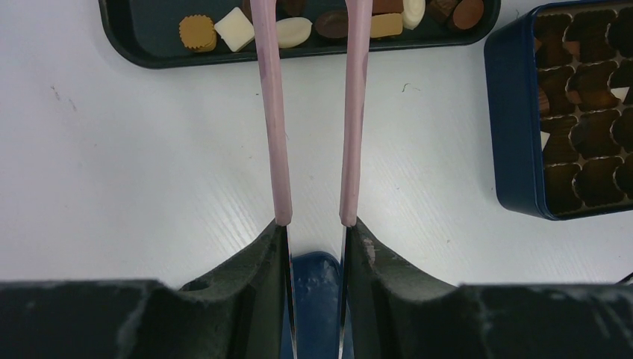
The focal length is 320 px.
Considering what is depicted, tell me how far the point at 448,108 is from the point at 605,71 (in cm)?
13.7

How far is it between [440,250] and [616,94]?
22.4 cm

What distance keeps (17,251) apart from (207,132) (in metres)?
0.19

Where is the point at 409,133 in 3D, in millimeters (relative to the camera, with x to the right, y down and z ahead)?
(86, -46, 316)

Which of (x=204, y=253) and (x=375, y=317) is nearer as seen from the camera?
(x=375, y=317)

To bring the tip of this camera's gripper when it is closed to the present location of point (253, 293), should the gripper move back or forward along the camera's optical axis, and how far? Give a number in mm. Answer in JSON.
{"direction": "back", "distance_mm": 82}

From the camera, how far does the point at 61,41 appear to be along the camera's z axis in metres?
0.27

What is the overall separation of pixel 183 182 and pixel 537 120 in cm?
31.3

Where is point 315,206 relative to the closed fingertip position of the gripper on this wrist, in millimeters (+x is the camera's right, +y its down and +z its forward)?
(-4, 6, 160)

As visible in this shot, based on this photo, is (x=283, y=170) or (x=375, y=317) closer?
(x=375, y=317)

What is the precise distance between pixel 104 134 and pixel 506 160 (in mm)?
372

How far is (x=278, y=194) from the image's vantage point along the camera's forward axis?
0.12 metres

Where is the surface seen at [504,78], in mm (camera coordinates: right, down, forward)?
(169, -94, 294)

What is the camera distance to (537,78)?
292 millimetres

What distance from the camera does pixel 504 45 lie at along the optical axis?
11.39 inches

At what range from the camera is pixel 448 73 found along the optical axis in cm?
31.6

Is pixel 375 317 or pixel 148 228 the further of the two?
pixel 148 228

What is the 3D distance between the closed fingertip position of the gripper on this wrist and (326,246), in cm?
17.0

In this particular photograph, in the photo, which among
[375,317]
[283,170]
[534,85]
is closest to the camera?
[375,317]

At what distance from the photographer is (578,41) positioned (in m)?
0.30

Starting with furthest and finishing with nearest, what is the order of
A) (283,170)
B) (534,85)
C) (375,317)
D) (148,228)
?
(148,228) → (534,85) → (283,170) → (375,317)

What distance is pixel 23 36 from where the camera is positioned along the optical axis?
0.27m

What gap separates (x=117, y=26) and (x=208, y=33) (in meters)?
0.07

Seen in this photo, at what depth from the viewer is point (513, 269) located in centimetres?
34.0

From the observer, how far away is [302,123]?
302 mm

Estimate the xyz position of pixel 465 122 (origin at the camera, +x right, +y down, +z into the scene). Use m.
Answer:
(0.144, -0.058, 0.322)

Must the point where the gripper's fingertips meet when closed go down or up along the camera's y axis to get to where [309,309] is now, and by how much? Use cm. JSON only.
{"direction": "down", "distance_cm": 10.6}
